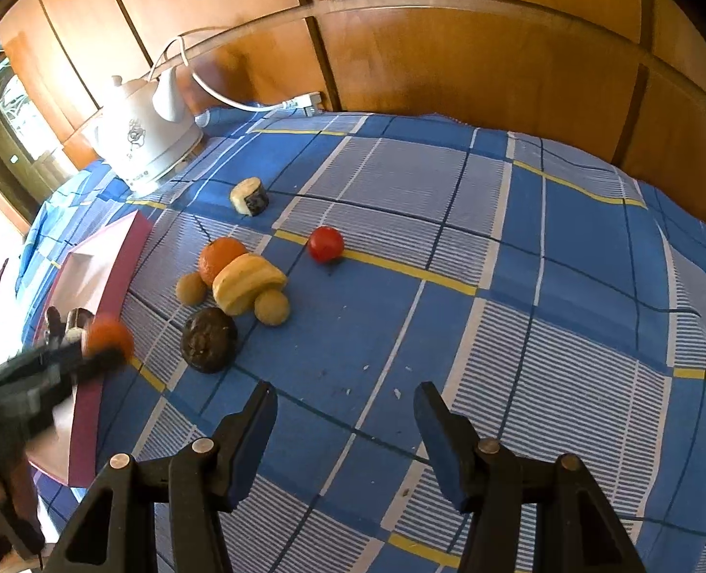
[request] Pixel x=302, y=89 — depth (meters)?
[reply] 0.362 m
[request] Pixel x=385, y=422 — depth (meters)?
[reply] 0.150 m
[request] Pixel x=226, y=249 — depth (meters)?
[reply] 0.200 m
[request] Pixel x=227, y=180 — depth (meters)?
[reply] 0.301 m
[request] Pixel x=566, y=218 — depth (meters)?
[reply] 0.199 m
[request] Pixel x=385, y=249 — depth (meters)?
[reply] 0.213 m
